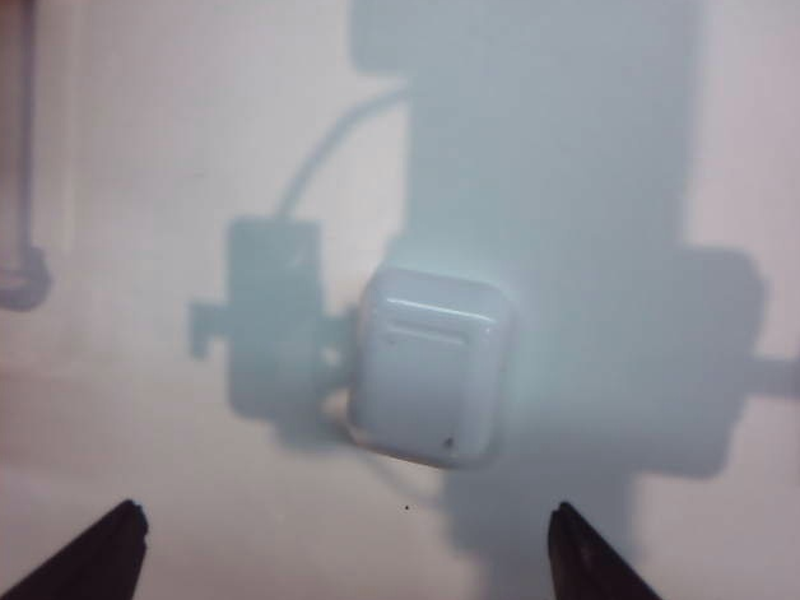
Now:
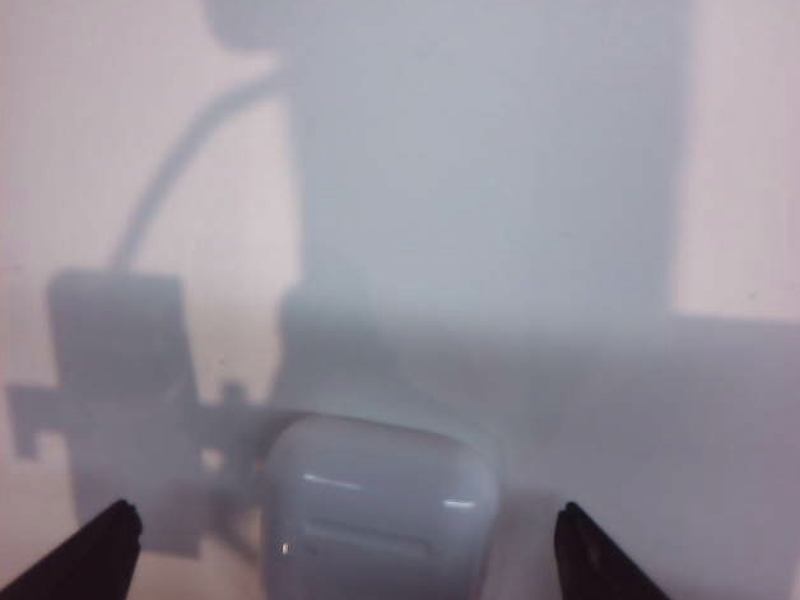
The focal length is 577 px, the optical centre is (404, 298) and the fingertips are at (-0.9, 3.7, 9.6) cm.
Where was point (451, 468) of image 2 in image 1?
[484, 299]
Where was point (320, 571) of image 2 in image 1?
[396, 356]
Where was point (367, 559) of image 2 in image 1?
[427, 347]
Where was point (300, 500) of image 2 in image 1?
[385, 312]
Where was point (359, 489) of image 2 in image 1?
[425, 307]
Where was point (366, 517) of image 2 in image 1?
[428, 319]
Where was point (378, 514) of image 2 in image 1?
[436, 317]
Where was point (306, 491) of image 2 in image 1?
[390, 307]
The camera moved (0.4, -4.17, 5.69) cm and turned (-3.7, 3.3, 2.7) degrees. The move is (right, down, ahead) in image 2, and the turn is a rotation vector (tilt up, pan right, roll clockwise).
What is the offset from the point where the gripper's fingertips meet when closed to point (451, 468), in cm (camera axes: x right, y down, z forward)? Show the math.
Same point in image 1: (484, 299)
Lens distortion: small
Corrected for the turn = (484, 299) rotated by (3.7, -3.3, -2.7) degrees = (450, 259)
Shift in y = 259 - 468 = -209 px
Pixels from centre = 259 - 298 = -39 px
Depth = (focal length * move down - pixels from centre * move ahead) / shift = (577 * (-4.17) - (-39) * 5.69) / (-209) = (-2406.09 - (-221.91)) / (-209) = -2184.18 / (-209) = 10.5 cm
Right of the camera = (x - centre x) * depth / focal length = (451 - 404) * 10.5 / 577 = 0.9 cm
Down from the camera = (y - centre y) * depth / focal length = (468 - 298) * 10.5 / 577 = 3.1 cm
Offset = (right, down, depth) - fingertips = (0.9, 3.1, 10.5) - (-0.9, 3.7, 9.6) = (1.8, -0.6, 0.9) cm
Between the fingers? maybe
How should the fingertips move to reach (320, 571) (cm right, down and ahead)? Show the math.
Same point in image 1: (396, 356)
Lens distortion: small
Corrected for the turn = (396, 356) rotated by (3.7, -3.3, -2.7) degrees = (365, 320)
Shift in y = 320 - 571 = -251 px
Pixels from centre = 320 - 298 = 22 px
Depth = (focal length * move down - pixels from centre * move ahead) / shift = (577 * (-4.17) - 22 * 5.69) / (-251) = (-2406.09 - 125.18) / (-251) = -2531.27 / (-251) = 10.1 cm
Right of the camera = (x - centre x) * depth / focal length = (320 - 404) * 10.1 / 577 = -1.5 cm
Down from the camera = (y - centre y) * depth / focal length = (571 - 298) * 10.1 / 577 = 4.8 cm
Offset = (right, down, depth) - fingertips = (-1.5, 4.8, 10.1) - (-0.9, 3.7, 9.6) = (-0.6, 1.1, 0.5) cm
Between the fingers? maybe
